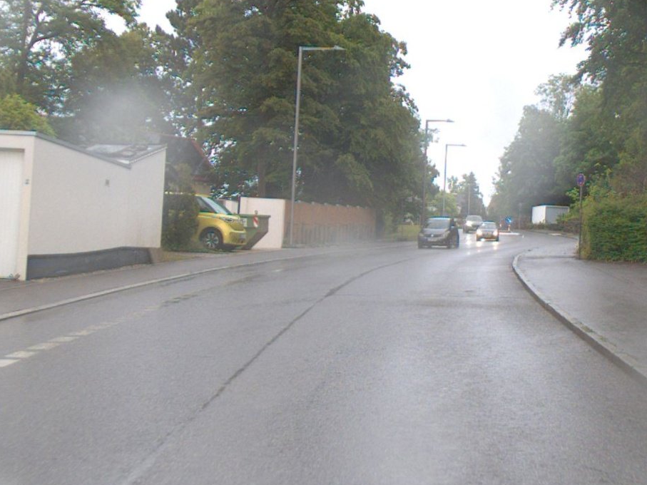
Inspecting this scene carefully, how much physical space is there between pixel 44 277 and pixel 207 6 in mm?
52102

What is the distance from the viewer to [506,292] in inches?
880

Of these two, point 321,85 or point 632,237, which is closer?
point 632,237

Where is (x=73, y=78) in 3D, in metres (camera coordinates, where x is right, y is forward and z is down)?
(-10.53, 49.18, -6.60)

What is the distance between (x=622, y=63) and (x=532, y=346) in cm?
3132

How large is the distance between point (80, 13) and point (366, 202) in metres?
32.5

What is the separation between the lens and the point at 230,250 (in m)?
37.8

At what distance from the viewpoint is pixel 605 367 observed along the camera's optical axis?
38.5ft

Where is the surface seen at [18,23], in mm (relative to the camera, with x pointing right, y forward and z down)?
(-12560, 48104, -8611)

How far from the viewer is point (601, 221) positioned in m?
38.4

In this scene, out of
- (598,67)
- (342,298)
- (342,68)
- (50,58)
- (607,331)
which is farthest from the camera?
(342,68)

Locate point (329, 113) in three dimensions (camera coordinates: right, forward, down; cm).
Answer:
(32, 6109, -656)

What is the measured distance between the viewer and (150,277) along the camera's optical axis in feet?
79.2

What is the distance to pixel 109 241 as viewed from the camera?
25.8 meters

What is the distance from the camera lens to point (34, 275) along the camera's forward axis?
70.3 ft

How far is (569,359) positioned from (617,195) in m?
32.0

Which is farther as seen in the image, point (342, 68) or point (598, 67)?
point (342, 68)

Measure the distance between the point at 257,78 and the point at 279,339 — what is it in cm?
4801

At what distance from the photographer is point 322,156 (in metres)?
69.2

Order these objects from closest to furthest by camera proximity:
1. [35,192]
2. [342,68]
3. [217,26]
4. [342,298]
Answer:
[342,298] < [35,192] < [217,26] < [342,68]

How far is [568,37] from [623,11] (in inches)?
157

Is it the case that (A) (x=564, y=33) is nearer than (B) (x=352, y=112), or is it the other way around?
(A) (x=564, y=33)

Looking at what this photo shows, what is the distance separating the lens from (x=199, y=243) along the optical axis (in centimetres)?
3772
